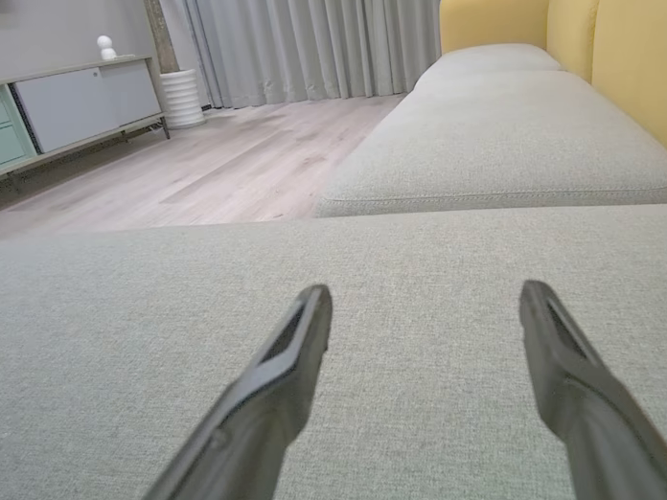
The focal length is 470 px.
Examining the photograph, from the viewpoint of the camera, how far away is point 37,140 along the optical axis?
7.645ft

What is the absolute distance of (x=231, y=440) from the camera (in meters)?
0.073

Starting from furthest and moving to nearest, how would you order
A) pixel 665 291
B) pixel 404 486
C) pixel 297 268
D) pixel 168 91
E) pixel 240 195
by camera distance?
pixel 168 91, pixel 240 195, pixel 297 268, pixel 665 291, pixel 404 486

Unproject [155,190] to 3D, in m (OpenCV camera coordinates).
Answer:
(-0.734, -0.251, 2.151)

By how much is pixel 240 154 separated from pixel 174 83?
1.157 meters

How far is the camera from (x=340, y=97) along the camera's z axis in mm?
3827

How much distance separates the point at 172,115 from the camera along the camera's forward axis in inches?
133.31

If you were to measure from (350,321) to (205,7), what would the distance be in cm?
413.2

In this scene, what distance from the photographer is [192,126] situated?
11.307ft

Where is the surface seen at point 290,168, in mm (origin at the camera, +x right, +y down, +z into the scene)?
(-180, -360, 2157)

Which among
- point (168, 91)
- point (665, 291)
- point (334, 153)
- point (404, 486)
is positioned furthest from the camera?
point (168, 91)

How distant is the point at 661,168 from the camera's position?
0.572m

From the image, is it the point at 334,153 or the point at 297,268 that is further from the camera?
the point at 334,153

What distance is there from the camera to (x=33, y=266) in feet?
1.657

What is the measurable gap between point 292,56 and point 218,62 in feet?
2.009

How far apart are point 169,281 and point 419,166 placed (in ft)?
1.331

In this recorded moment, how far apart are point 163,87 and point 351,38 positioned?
1.380 m

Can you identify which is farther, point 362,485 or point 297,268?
point 297,268

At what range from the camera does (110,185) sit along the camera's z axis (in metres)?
2.324

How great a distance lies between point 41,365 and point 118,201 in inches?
74.15

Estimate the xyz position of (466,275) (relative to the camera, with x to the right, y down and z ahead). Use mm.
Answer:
(95, 18, 328)

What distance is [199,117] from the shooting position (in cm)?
348.6

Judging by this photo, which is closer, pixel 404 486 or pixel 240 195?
pixel 404 486
